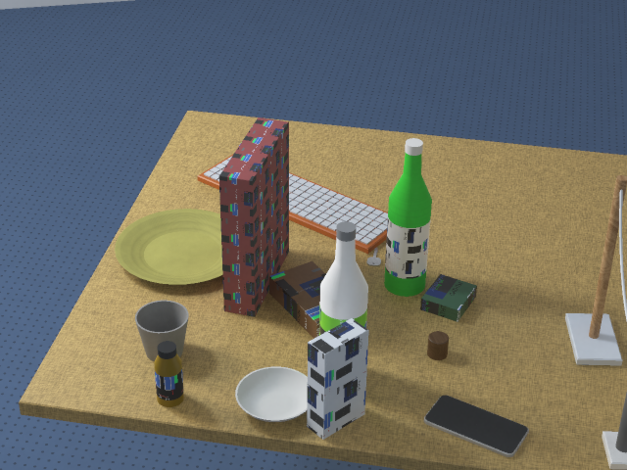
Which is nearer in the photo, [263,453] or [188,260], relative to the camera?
[188,260]

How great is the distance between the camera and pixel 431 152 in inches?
104.30

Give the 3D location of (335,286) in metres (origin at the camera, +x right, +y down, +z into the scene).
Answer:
(0.034, 0.080, 1.895)

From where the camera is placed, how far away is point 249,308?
215.4 centimetres

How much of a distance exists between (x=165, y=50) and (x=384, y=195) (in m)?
2.51

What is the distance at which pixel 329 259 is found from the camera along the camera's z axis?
2.31 meters

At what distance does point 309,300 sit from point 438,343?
245 millimetres

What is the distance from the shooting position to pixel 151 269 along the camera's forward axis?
7.436ft

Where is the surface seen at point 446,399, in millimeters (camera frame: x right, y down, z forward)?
(216, 267, 1976)

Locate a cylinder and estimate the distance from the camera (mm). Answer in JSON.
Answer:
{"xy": [438, 346], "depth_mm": 2049}

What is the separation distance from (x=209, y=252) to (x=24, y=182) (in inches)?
72.27

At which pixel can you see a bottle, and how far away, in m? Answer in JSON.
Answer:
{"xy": [168, 375], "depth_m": 1.927}

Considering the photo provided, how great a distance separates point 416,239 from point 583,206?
497 mm

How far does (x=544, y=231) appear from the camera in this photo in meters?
2.40

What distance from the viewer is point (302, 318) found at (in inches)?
83.86

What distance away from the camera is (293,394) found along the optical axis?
6.520 ft

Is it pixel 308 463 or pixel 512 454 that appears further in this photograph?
pixel 308 463

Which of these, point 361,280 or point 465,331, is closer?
point 361,280

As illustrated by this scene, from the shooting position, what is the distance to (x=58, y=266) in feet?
11.80
